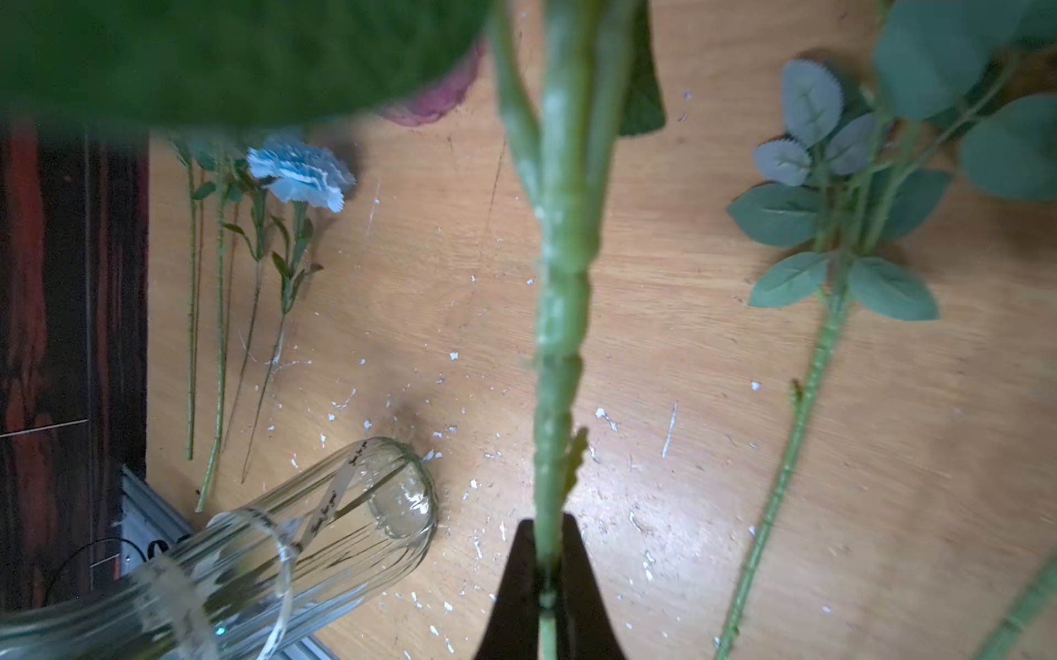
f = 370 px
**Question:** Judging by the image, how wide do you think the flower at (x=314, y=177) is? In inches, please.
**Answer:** 1.7 inches

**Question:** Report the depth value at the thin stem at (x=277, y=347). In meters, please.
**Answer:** 0.385 meters

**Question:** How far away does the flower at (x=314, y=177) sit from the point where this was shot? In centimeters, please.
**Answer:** 28.0 centimeters

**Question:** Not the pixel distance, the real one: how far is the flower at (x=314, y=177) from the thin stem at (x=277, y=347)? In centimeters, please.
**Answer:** 19.2 centimeters

